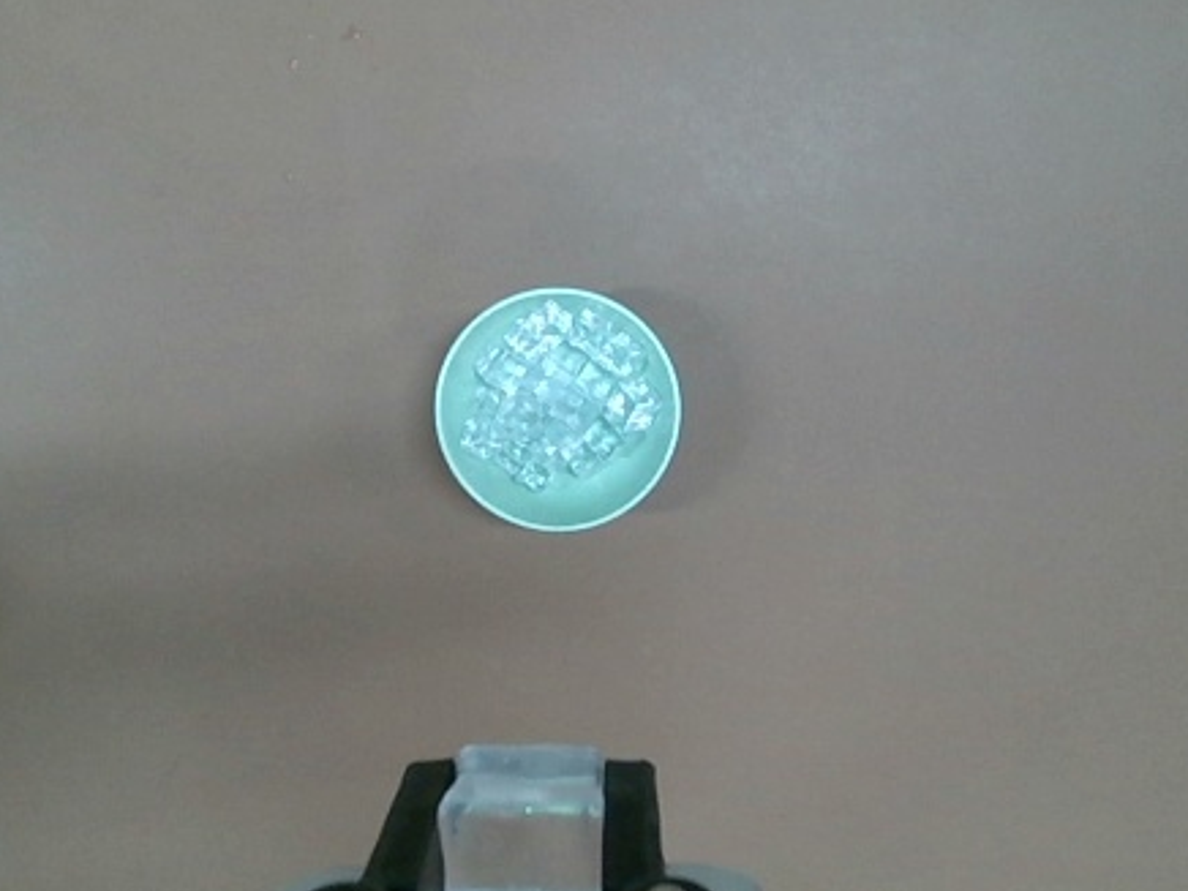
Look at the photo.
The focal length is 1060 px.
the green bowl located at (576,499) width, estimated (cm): 14
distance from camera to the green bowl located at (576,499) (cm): 60
